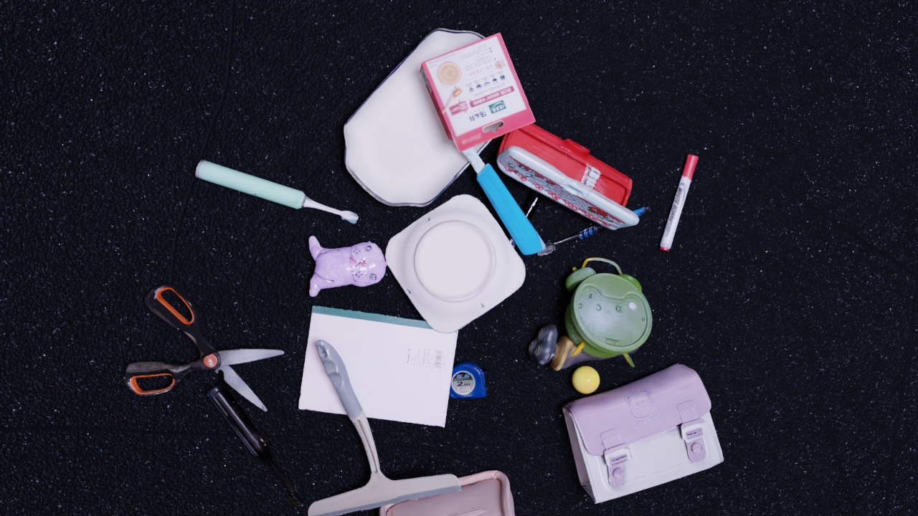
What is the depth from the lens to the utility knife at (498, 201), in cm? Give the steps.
Edge pixels: (466, 149), (536, 253)
Actual size parallel to the image plane ≈ 17.4 cm
Size in pixels = sqrt((536 - 466)^2 + (253 - 149)^2) = 125 px
Focal length ≈ 660 px
Distance = focal length * actual size / size in pixels = 660 * 17.4 / 125 = 91.9 cm
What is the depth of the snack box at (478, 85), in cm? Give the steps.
Edge pixels: (459, 48), (495, 138)
Actual size parallel to the image plane ≈ 12.8 cm
Size in pixels = sqrt((495 - 459)^2 + (138 - 48)^2) = 97 px
Distance = focal length * actual size / size in pixels = 660 * 12.8 / 97 = 87.1 cm
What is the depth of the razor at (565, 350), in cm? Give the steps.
Edge pixels: (545, 325), (598, 360)
Actual size parallel to the image plane ≈ 9.3 cm
Size in pixels = sqrt((598 - 545)^2 + (360 - 325)^2) = 64 px
Distance = focal length * actual size / size in pixels = 660 * 9.3 / 64 = 95.9 cm
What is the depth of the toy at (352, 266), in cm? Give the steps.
Edge pixels: (315, 265), (386, 265)
Actual size parallel to the image plane ≈ 9.9 cm
Size in pixels = 386 - 315 = 71 px
Distance = focal length * actual size / size in pixels = 660 * 9.9 / 71 = 92.0 cm
